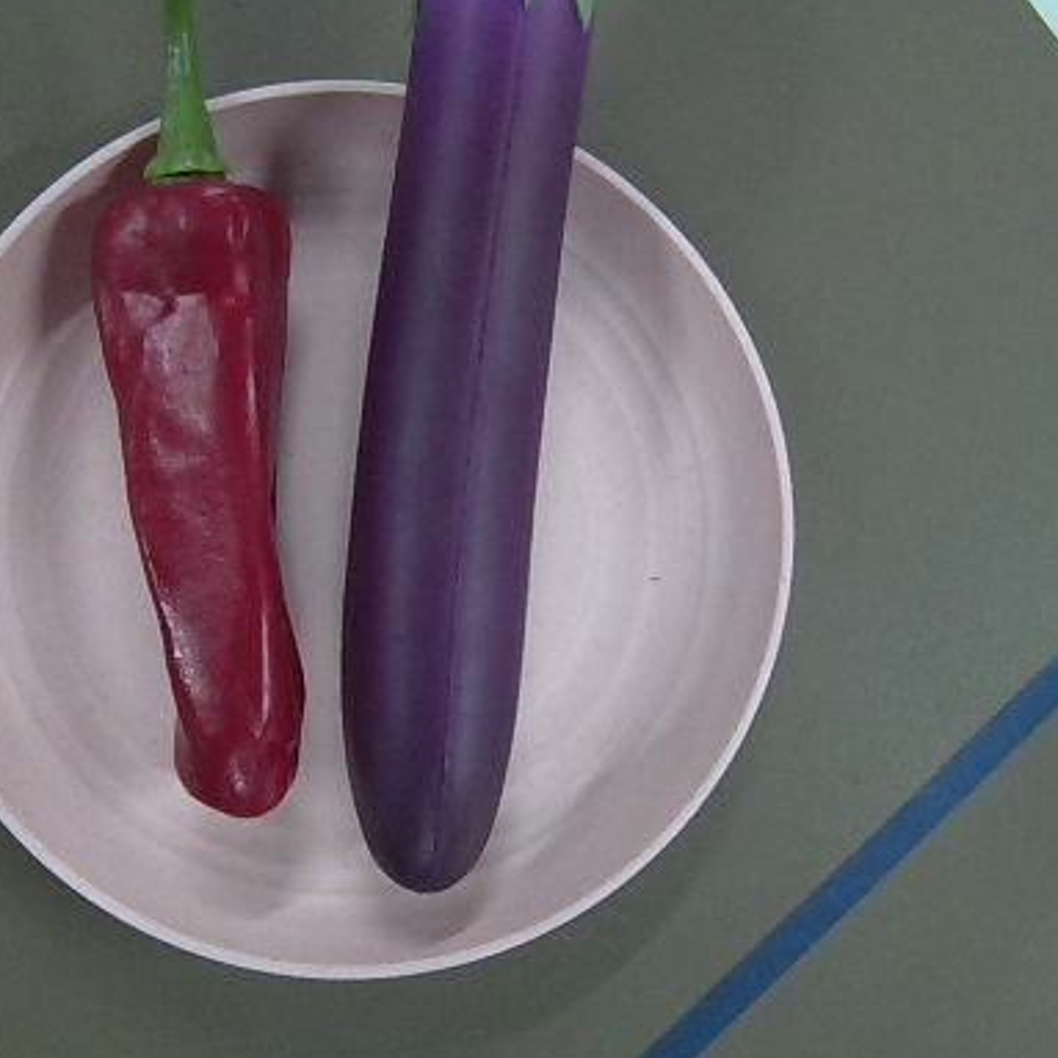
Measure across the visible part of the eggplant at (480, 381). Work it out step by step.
Actual span: about 3.8 cm
Edges: (368, 368), (544, 389)
Apparent span = sqrt((544 - 368)^2 + (389 - 368)^2) = 177 px
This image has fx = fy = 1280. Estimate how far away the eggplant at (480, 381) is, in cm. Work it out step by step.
Distance from the camera = focal length * actual span / apparent span = 1280 * 3.8 / 177 = 27.5 cm
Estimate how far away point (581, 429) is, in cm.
31.3
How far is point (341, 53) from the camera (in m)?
0.31
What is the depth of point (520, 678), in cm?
28.2
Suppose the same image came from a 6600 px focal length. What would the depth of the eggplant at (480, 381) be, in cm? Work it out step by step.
Distance from the camera = focal length * actual span / apparent span = 6600 * 3.8 / 177 = 141.7 cm
